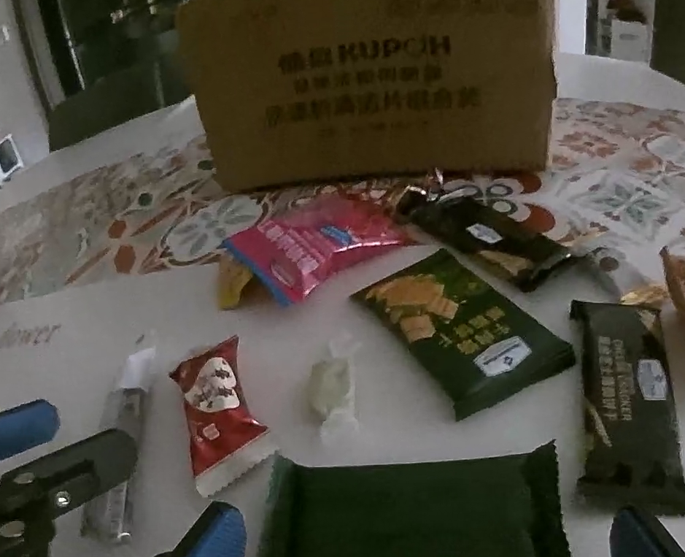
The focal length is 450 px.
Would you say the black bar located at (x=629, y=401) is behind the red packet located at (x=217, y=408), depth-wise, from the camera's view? No.
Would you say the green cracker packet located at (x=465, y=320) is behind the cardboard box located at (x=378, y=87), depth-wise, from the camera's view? No.
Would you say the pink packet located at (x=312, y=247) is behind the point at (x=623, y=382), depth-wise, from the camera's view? Yes.
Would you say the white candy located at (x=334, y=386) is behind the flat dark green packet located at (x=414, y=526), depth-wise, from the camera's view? Yes.
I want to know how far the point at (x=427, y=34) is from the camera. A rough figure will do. 23 cm from the camera.
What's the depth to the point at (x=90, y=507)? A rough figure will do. Somewhere near 13 cm.
